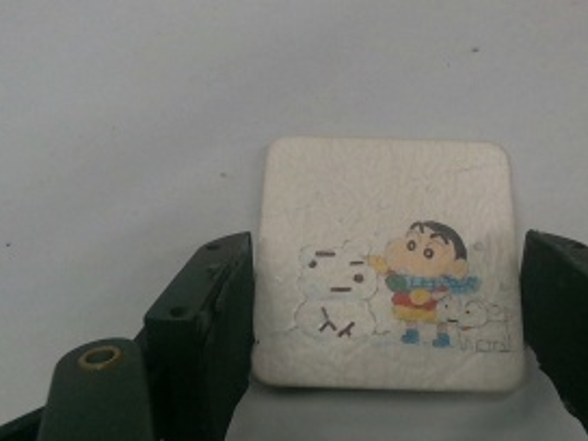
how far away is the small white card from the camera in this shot Close to 8.9 centimeters.
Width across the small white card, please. Something like 5.1 centimeters.
